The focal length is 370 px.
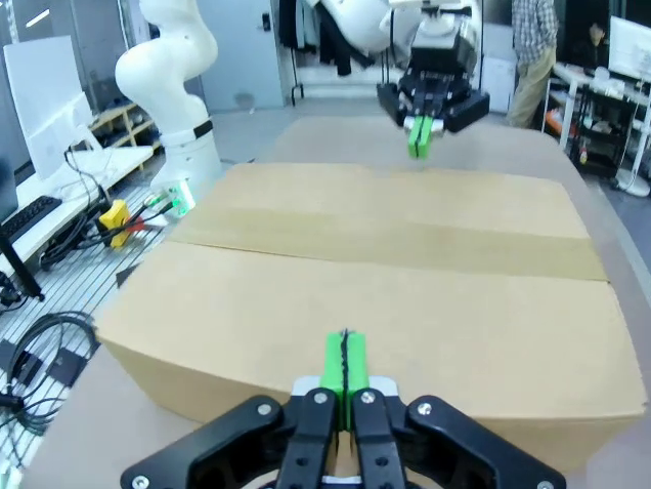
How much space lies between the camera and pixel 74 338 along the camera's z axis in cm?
52.3

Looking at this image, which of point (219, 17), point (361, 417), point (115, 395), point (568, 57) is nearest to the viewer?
point (361, 417)

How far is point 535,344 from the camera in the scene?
177 mm

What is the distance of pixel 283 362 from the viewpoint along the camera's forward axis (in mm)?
189

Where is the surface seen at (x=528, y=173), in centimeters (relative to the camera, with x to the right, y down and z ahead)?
(33.9, -11.9, 54.0)

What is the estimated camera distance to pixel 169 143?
67.6 centimetres

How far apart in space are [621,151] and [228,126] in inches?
136.00

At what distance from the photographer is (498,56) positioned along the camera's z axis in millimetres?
3144

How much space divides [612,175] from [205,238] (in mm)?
2916

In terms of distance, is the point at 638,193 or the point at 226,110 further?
the point at 226,110

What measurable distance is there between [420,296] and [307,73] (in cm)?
408.6

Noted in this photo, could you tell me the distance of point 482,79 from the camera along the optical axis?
127.41 inches

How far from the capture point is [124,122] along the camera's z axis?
283.3cm

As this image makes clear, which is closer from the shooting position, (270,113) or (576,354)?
(576,354)

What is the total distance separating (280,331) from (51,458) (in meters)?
0.271

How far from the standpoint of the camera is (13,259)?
44.1cm

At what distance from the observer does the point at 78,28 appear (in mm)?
2156

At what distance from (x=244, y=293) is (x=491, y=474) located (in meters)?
0.183

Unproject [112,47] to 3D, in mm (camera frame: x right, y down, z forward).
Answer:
(-1979, -1840, 2648)

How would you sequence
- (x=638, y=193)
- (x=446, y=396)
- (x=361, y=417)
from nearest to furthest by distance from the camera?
(x=361, y=417), (x=446, y=396), (x=638, y=193)

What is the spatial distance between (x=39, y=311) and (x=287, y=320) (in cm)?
68.5

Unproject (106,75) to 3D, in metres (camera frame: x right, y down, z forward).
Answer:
(-2.012, -1.570, 2.705)
